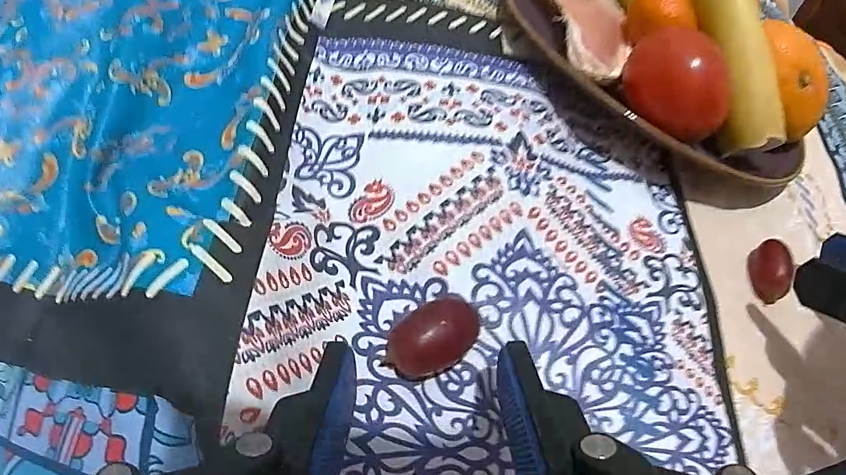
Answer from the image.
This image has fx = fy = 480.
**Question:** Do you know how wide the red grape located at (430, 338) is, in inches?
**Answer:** ~0.7 inches

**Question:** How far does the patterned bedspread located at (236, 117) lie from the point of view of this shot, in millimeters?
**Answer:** ~156 millimeters

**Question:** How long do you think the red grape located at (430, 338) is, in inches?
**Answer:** ~1.1 inches

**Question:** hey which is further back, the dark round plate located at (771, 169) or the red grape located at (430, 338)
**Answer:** the dark round plate

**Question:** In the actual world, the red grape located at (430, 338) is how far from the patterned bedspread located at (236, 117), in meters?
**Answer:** ~0.101 meters

